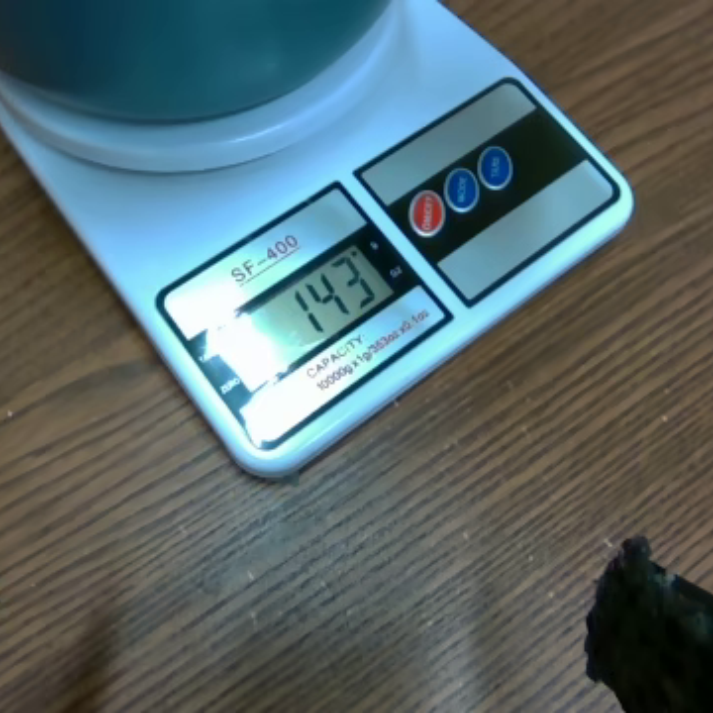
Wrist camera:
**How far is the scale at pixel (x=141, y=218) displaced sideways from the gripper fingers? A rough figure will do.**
In the left-right direction, the scale at pixel (x=141, y=218) is displaced from the claw by 5 centimeters left.

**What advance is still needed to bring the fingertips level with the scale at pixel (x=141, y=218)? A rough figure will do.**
The approach-axis offset between the TCP and the scale at pixel (x=141, y=218) is 12 centimeters.

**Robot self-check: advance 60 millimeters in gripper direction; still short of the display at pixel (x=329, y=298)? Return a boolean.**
true

